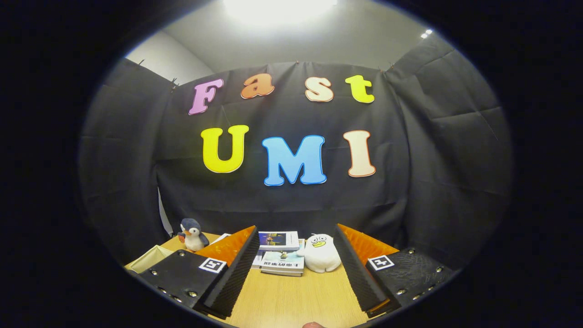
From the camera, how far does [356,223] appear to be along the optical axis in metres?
0.821

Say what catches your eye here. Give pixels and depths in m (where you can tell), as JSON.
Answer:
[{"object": "white plush duck", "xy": [321, 253], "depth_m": 0.463}, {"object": "bright ceiling light", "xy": [278, 7]}, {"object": "counter", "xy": [291, 298]}, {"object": "small plush penguin", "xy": [192, 234], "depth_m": 0.502}]

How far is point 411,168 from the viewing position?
0.673 meters

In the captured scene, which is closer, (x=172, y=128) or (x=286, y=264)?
(x=286, y=264)

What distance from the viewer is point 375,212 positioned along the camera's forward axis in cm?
76.6

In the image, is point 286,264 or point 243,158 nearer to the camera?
point 286,264

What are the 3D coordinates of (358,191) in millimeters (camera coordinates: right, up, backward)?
(370, -144, -821)

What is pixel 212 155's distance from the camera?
0.844 meters

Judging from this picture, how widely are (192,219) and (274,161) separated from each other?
576 mm

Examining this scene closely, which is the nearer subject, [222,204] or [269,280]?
[269,280]

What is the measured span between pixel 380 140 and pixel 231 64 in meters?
2.396

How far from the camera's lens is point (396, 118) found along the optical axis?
0.741 m

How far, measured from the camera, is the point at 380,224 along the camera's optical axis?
73.8cm

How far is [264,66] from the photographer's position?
2.745 ft

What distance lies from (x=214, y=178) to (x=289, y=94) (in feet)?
2.548

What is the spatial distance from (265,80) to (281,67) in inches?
7.24

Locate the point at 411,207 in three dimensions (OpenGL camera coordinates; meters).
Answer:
(0.646, -0.238, -0.622)

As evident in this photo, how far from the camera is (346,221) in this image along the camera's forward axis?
840 mm
